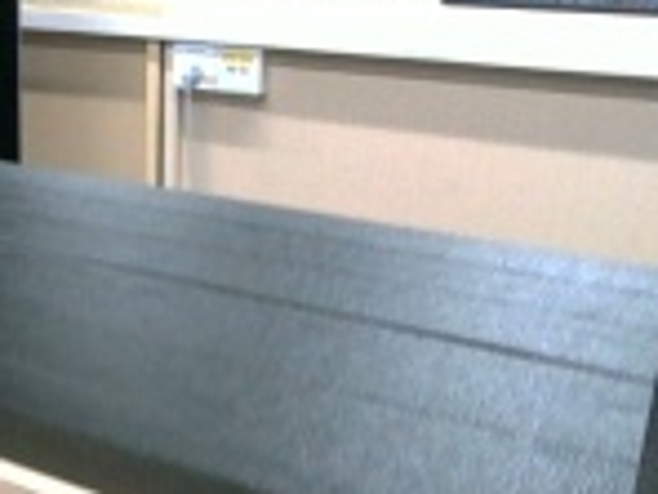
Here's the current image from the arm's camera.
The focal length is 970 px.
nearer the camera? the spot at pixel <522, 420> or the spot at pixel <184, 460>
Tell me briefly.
The spot at pixel <184, 460>, by the look of it.
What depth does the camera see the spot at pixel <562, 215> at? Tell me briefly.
Roughly 1417 mm.
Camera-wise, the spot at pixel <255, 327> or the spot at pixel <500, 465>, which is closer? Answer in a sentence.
The nearer one is the spot at pixel <500, 465>.
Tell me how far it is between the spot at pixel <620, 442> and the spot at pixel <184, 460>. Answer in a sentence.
The distance is about 89 mm.
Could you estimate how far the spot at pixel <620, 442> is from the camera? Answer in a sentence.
The spot at pixel <620, 442> sits about 211 mm away.
